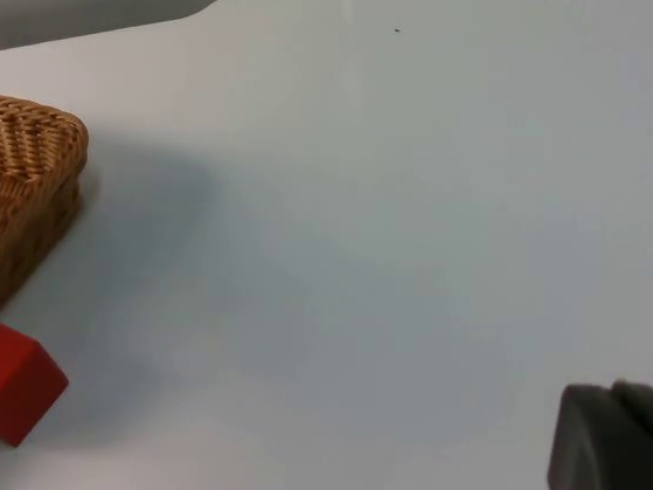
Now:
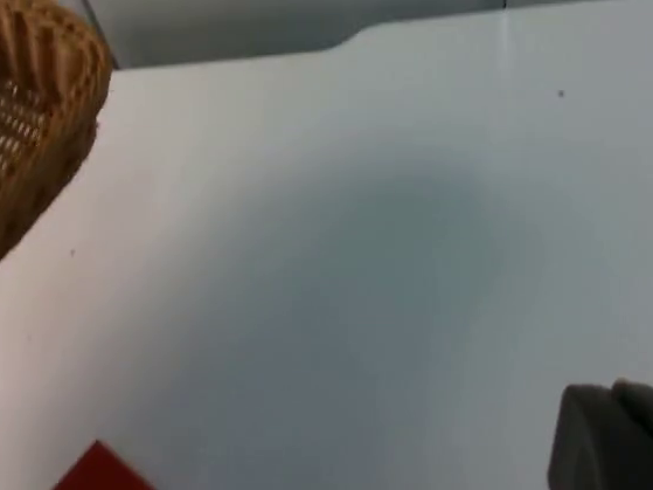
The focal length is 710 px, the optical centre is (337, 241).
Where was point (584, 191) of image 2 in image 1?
[421, 104]
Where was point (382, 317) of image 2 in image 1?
[253, 222]
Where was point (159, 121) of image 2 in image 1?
[29, 92]
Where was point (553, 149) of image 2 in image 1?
[393, 76]
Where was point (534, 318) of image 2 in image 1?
[386, 204]
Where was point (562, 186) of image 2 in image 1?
[403, 103]
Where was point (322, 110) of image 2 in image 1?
[187, 68]
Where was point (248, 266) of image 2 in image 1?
[124, 198]
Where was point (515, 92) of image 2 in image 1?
[358, 37]
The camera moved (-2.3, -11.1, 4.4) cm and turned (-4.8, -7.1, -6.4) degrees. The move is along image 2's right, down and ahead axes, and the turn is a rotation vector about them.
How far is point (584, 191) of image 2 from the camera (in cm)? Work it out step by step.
Same point in image 1: (421, 104)
Lens distortion: small
Without the rotation = (421, 104) rotated by (4.8, 7.1, 6.4) degrees = (533, 53)
Parallax in y = 53 - 191 = -138 px
Pixels from centre = 53 - 241 = -188 px
Depth = (focal length · move down - pixels from centre · move ahead) / parallax = (710 · (-11.1) - (-188) · 4.4) / (-138) = (-7881 - (-827.2)) / (-138) = -7053.8 / (-138) = 51.1 cm
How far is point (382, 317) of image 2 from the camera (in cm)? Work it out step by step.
Same point in image 1: (253, 222)
Lens distortion: small
Without the rotation = (253, 222) rotated by (4.8, 7.1, 6.4) degrees = (347, 158)
Parallax in y = 158 - 317 = -159 px
Pixels from centre = 158 - 241 = -83 px
Depth = (focal length · move down - pixels from centre · move ahead) / parallax = (710 · (-11.1) - (-83) · 4.4) / (-159) = (-7881 - (-365.2)) / (-159) = -7515.8 / (-159) = 47.3 cm
